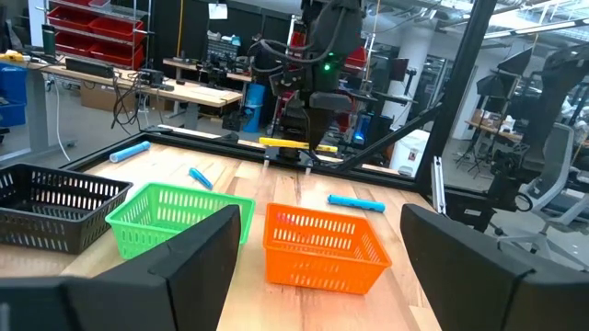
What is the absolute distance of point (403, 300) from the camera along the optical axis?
38.1 centimetres

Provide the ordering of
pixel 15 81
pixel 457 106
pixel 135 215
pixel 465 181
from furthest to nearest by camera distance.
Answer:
pixel 465 181 → pixel 15 81 → pixel 457 106 → pixel 135 215

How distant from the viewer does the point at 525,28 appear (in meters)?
3.862

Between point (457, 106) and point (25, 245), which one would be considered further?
point (457, 106)

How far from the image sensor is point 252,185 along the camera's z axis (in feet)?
2.050

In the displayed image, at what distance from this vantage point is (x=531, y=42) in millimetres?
3884

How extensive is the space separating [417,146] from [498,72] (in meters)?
1.877

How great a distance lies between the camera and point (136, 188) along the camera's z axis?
50.3cm

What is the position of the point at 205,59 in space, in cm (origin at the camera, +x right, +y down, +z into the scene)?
(-110.8, -132.3, 360.1)

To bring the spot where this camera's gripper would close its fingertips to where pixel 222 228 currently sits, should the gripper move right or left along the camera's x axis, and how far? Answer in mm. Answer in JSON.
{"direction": "left", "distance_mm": 32}

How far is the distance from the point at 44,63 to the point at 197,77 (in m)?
1.630

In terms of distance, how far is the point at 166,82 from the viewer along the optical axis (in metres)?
2.152

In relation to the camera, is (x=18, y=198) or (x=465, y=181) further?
(x=465, y=181)

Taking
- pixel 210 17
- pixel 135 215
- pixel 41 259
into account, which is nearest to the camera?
pixel 41 259

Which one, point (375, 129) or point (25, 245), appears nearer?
point (25, 245)

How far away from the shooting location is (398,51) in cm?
404.8

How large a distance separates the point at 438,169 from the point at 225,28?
12.015ft

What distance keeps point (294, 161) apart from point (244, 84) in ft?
9.522

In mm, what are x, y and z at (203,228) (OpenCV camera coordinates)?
(-26, 17, 83)

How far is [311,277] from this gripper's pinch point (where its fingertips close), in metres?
0.267

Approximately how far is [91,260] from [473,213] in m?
0.847

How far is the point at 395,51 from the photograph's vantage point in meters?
4.048

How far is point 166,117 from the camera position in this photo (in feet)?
10.506

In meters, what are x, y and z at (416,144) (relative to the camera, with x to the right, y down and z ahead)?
(1.266, -0.249, 3.152)

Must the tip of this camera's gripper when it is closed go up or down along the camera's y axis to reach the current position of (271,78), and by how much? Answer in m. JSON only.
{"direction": "up", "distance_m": 0.159}

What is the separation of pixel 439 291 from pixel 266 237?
0.302 metres

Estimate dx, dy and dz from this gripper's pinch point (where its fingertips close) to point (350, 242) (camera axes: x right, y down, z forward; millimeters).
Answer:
(70, 93, 340)
